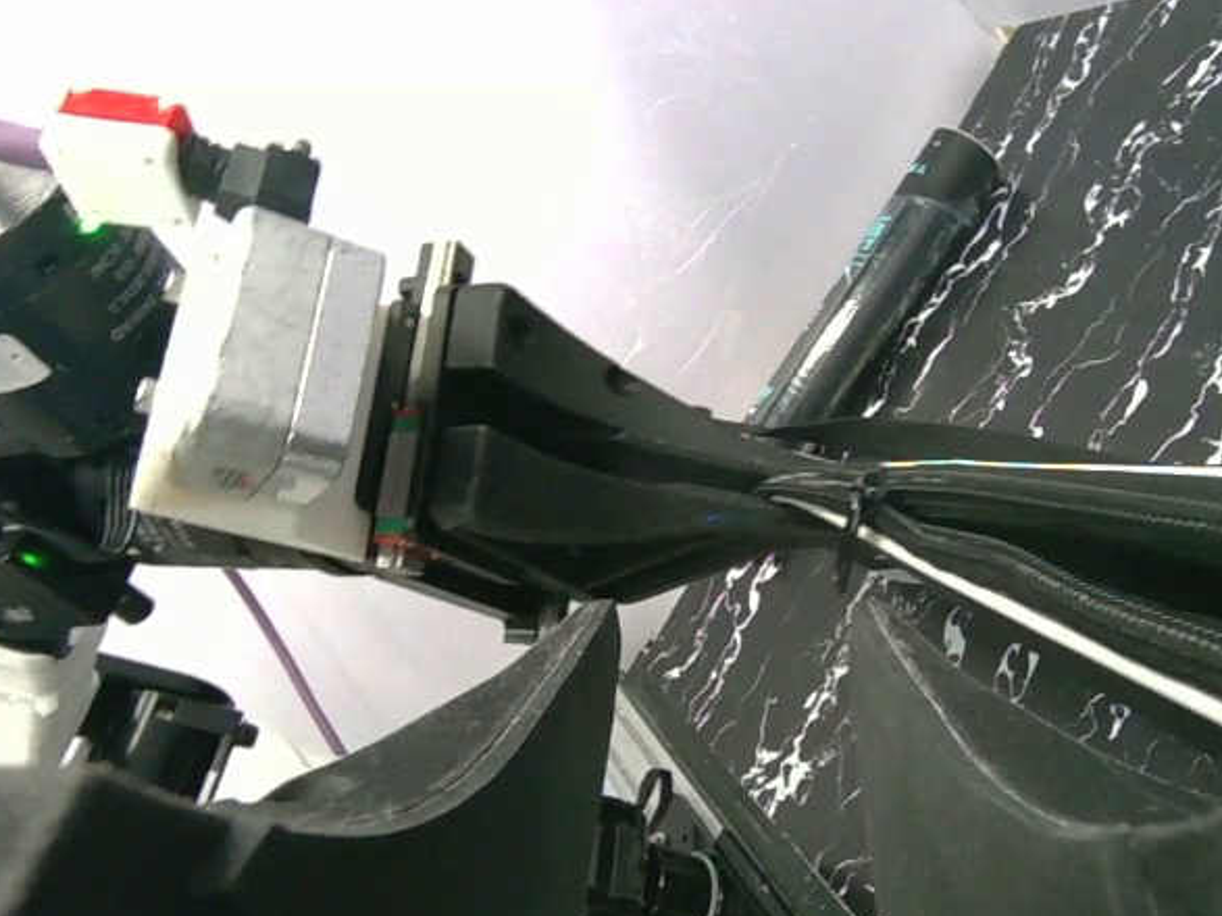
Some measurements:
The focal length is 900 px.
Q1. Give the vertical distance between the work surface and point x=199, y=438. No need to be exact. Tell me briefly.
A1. It's 44 cm up.

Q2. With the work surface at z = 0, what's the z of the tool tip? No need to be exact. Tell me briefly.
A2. The drop is 36 cm.

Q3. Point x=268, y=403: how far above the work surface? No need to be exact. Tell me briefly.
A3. It's 43 cm up.

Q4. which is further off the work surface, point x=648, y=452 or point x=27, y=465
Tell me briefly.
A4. Point x=27, y=465 is higher.

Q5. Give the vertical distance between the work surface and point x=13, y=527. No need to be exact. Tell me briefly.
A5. It's 46 cm up.

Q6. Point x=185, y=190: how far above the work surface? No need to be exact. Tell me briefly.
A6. It's 46 cm up.

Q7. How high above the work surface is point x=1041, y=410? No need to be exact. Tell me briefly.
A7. It's 0 cm up.

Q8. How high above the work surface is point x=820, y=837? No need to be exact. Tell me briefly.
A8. Its height is 0 cm.

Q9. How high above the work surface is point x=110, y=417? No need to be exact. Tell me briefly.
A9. It's 45 cm up.

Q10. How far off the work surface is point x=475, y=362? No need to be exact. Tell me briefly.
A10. It's 40 cm up.

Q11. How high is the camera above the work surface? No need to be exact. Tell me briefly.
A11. The camera is at 44 cm.

